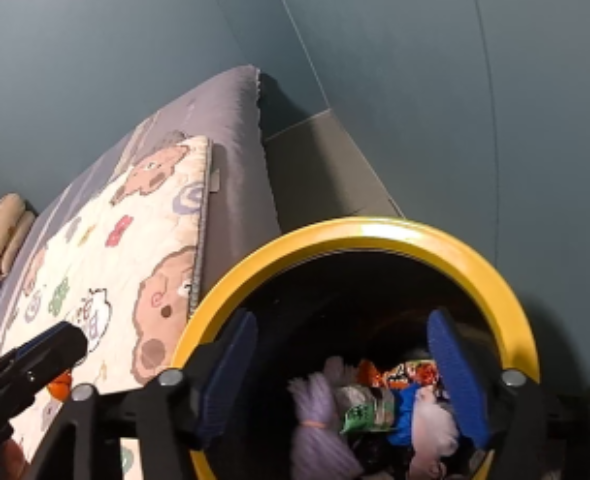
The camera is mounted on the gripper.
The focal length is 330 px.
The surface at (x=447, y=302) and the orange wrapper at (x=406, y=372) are 0.14 metres apart.
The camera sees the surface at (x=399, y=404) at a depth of 0.32 metres.
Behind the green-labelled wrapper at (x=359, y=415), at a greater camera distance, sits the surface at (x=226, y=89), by 0.84 metres.
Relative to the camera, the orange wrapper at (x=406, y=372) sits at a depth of 0.34 metres.
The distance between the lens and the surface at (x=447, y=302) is 0.24 metres.
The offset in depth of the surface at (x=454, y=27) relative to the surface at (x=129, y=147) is -1.08 metres.
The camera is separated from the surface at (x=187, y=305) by 0.36 metres.
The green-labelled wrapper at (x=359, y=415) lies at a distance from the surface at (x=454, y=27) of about 0.40 metres.
